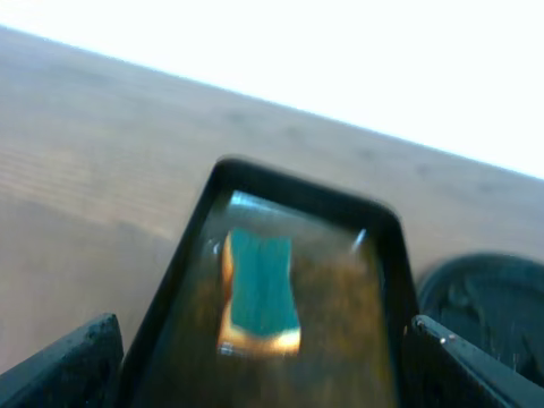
### is pixel (201, 287) nearer to camera compared to pixel (87, 130)
Return a boolean.
true

### what depth is pixel (448, 91) at
In cm, please. Number only.
56.8

### I want to know how far pixel (171, 164) is from the camera. In cm, please. Number only.
39.1

